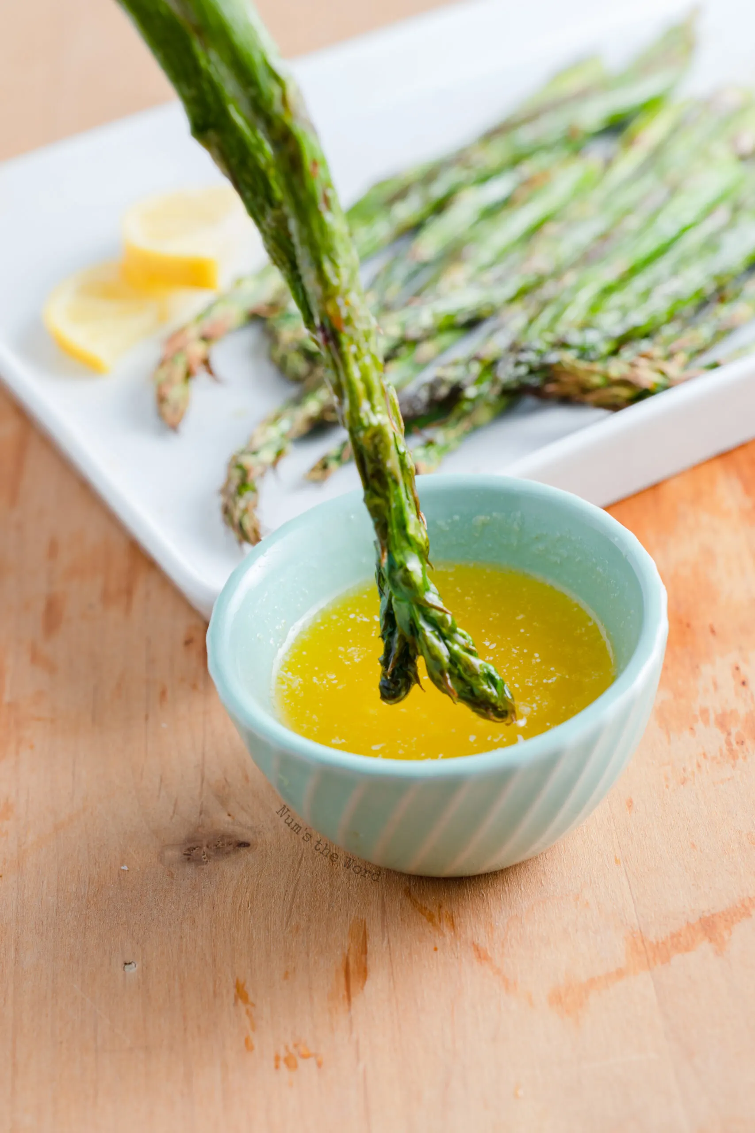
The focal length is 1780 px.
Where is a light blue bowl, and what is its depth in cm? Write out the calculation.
Location: (465, 785)
Opposite edges: (231, 717), (666, 632)
Apparent size = sqrt((666 - 231)^2 + (717 - 632)^2) = 443 px
Actual size ≈ 8.8 cm
Depth = focal length * actual size / apparent size = 1780 * 8.8 / 443 = 35.4 cm
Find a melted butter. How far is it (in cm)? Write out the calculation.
Location: (428, 717)
Opposite edges: (275, 697), (604, 642)
Apparent size = sqrt((604 - 275)^2 + (697 - 642)^2) = 334 px
Actual size ≈ 7.0 cm
Depth = focal length * actual size / apparent size = 1780 * 7.0 / 334 = 37.3 cm
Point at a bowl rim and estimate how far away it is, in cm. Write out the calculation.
Location: (455, 763)
Opposite edges: (214, 681), (666, 610)
Apparent size = sqrt((666 - 214)^2 + (681 - 610)^2) = 458 px
Actual size ≈ 8.9 cm
Depth = focal length * actual size / apparent size = 1780 * 8.9 / 458 = 34.6 cm
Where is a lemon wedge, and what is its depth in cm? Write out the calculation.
Location: (110, 314)
Opposite edges: (44, 324), (201, 299)
Apparent size = sqrt((201 - 44)^2 + (324 - 299)^2) = 159 px
Actual size ≈ 5.1 cm
Depth = focal length * actual size / apparent size = 1780 * 5.1 / 159 = 57.1 cm
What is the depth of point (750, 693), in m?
0.41
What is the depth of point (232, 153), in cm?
31.6
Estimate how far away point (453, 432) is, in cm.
50.3
